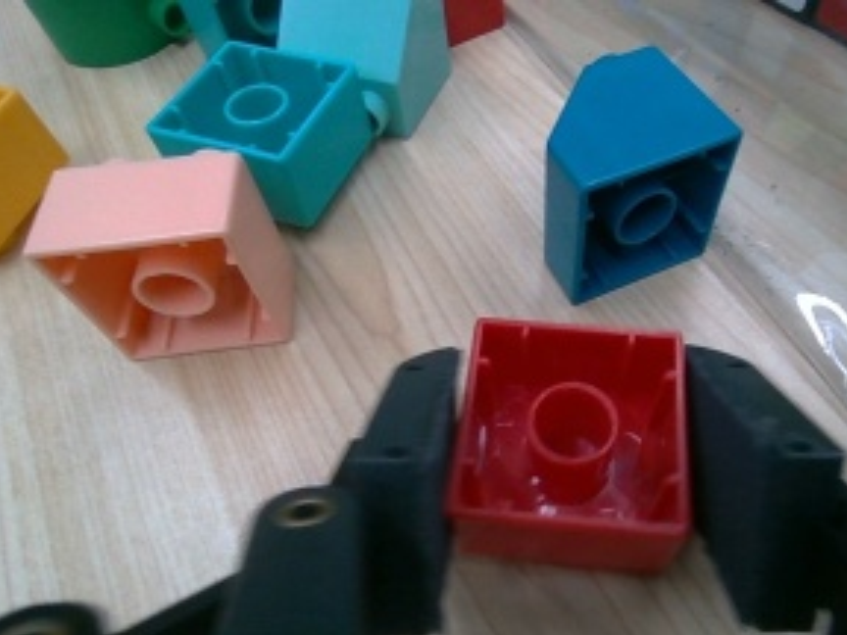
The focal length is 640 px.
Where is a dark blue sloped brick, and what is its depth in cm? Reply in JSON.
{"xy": [639, 169], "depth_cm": 10.5}
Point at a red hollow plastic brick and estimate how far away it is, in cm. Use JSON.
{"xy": [572, 442], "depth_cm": 9.4}
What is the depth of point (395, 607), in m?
0.071
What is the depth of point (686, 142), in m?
0.107
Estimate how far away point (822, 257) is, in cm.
13.4
